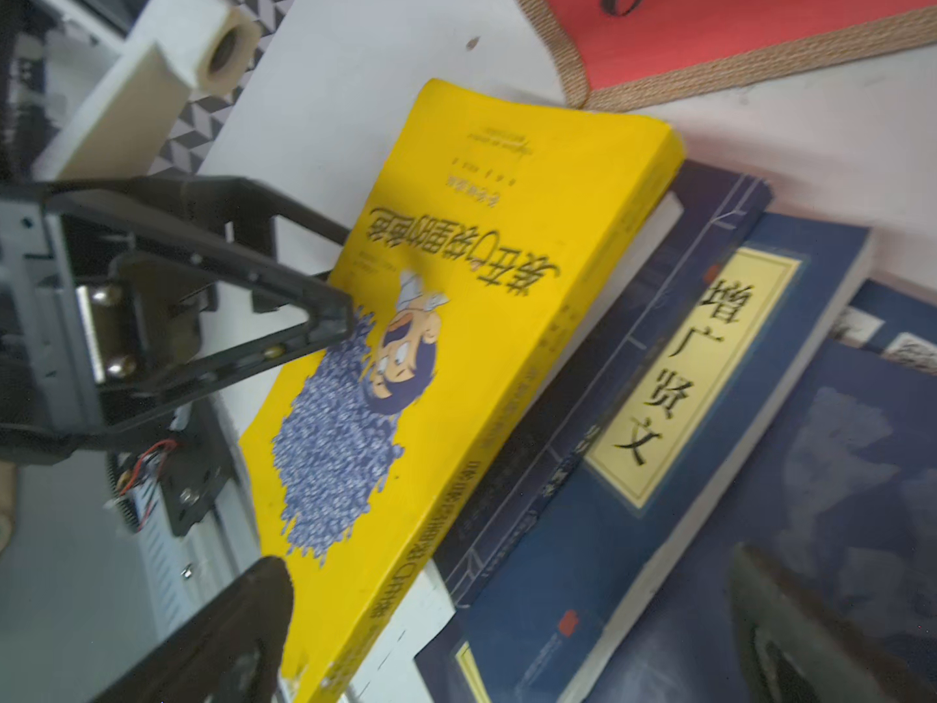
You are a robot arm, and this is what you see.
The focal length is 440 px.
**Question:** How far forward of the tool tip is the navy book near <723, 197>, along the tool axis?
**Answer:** 9.6 centimeters

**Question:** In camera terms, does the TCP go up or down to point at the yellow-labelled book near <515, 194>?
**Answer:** up

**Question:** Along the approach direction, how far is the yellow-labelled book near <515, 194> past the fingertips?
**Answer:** 10.7 centimeters

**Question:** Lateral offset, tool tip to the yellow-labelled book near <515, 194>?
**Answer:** right by 1.4 centimeters

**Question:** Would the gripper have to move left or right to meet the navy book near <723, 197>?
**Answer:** right

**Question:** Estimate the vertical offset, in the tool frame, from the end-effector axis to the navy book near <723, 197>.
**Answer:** up by 5.7 centimeters

